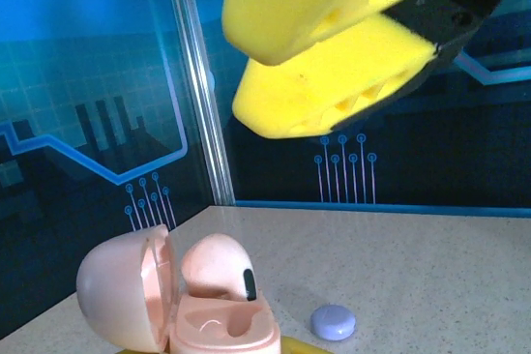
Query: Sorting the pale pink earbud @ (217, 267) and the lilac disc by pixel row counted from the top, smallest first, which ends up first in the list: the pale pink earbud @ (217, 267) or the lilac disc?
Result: the pale pink earbud
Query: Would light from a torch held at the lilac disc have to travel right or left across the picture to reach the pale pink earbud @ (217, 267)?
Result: left
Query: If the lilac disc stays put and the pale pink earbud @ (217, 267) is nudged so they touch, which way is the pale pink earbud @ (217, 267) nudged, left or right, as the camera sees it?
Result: right
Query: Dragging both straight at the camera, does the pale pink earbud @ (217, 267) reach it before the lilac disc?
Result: yes
